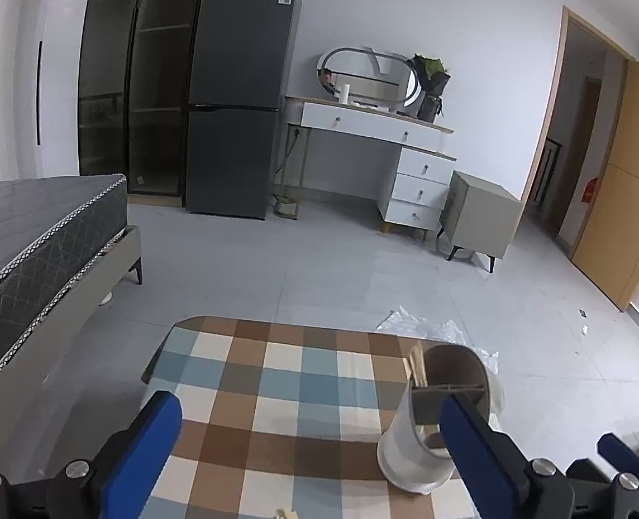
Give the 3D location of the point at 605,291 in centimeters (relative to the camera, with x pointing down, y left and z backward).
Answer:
(15.7, -236.4, -211.9)

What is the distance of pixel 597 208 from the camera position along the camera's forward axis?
2288 millimetres

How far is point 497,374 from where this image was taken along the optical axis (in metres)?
1.117

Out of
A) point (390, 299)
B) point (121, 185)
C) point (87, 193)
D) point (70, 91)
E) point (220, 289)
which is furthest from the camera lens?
point (70, 91)

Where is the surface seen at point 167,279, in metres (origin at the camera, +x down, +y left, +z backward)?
(0.069, 0.617, -1.313)

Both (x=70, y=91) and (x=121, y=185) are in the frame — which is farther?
(x=70, y=91)

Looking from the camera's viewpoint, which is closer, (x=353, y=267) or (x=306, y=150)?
(x=353, y=267)

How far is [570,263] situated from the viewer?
256.4cm

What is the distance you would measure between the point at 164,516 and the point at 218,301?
0.992 metres

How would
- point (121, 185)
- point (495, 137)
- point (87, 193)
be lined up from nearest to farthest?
point (87, 193) → point (121, 185) → point (495, 137)

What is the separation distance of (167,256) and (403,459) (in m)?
1.387

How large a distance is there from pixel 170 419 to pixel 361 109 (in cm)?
185.7

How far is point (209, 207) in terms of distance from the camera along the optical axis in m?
1.912

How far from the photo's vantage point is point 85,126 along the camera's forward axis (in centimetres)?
171.0

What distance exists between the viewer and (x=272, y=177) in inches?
78.14

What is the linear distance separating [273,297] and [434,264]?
3.230 ft

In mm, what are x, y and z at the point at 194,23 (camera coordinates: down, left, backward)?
(-1281, 632, -1429)

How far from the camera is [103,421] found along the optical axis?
69.1 cm

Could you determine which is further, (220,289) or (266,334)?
(220,289)

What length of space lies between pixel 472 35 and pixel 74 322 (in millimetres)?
2630

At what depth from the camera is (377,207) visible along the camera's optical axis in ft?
8.196

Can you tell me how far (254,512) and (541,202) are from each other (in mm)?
4713

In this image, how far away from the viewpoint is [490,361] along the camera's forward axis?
1133 mm
